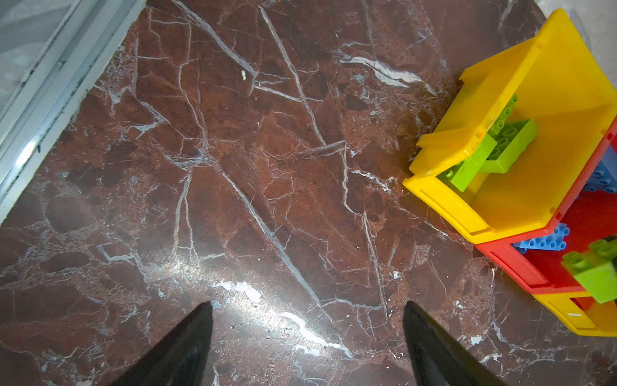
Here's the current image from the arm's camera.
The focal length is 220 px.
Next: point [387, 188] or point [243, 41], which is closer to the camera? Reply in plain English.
In the depth comparison of point [387, 188] and point [243, 41], the closer one is point [243, 41].
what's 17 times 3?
51
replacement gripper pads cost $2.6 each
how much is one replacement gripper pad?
$2.6
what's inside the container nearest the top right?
green toy building bricks
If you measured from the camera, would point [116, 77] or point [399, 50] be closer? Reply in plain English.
Of point [116, 77] and point [399, 50], the camera is closer to point [116, 77].
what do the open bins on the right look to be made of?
plastic
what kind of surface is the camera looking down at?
A polished reddish-brown stone surface with pale veins, like marble.
